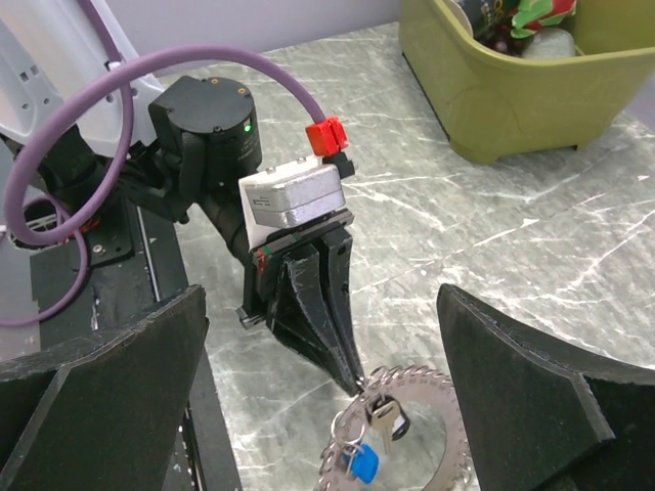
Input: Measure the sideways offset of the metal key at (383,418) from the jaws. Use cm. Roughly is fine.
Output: Just about 4 cm right.
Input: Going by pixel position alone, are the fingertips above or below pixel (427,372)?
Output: In the picture, the fingertips are above pixel (427,372).
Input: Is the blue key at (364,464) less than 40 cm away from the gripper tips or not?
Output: yes
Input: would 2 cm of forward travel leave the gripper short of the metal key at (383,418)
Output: no
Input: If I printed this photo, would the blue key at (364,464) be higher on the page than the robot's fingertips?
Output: No.
